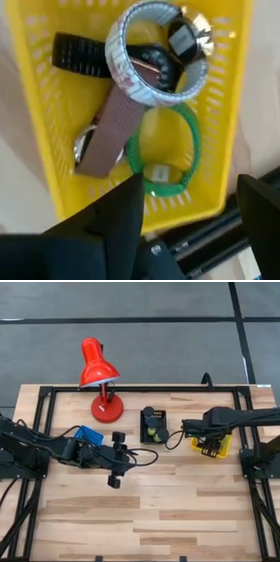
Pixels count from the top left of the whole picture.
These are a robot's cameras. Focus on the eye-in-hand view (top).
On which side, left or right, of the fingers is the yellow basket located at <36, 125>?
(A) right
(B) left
B
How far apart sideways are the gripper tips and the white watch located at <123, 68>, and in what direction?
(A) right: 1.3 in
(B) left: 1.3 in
B
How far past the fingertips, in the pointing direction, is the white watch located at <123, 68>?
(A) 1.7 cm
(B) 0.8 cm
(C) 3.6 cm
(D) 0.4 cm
C
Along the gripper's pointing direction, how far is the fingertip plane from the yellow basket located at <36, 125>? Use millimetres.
18 mm
